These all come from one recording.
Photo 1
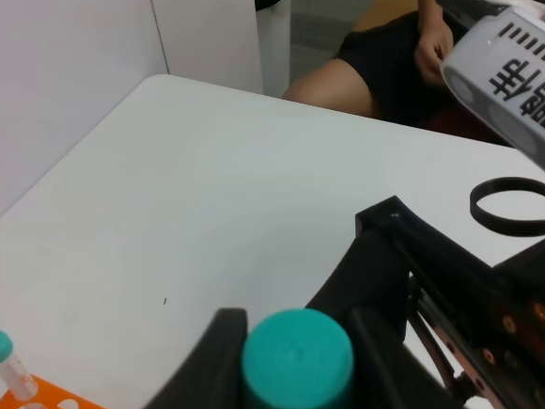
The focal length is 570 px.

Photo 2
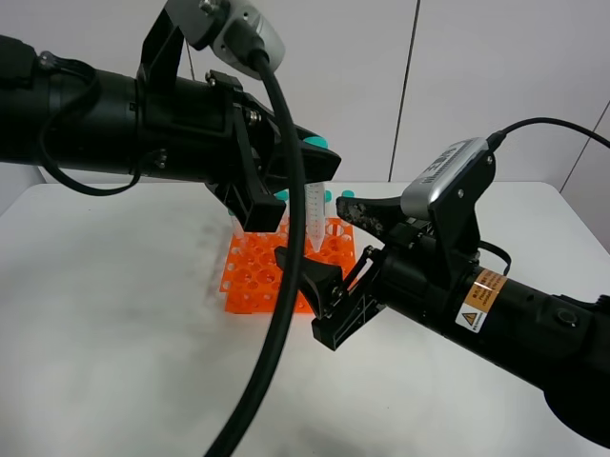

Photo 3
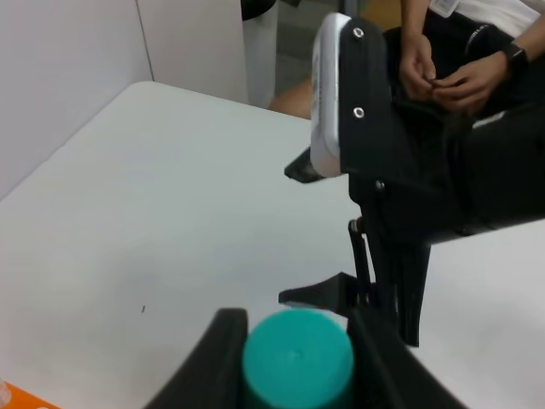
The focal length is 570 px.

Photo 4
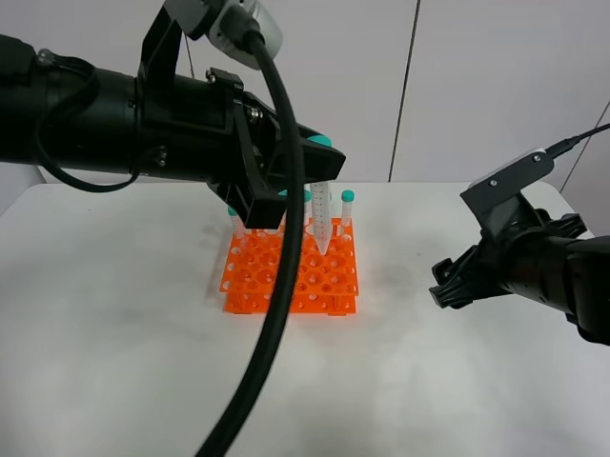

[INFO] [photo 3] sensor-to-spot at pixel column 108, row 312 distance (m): 0.51
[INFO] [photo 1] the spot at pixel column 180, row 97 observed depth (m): 0.76
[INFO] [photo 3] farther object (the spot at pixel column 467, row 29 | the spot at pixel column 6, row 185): spot at pixel column 467, row 29
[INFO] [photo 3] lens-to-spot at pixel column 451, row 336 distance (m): 0.50
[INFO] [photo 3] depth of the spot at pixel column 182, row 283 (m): 0.54
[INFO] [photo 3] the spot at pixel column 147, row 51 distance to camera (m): 0.80
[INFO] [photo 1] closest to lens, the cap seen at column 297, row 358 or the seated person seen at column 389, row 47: cap
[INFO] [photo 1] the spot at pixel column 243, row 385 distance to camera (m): 0.10
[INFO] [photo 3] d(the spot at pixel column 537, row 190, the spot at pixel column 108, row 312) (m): 0.39
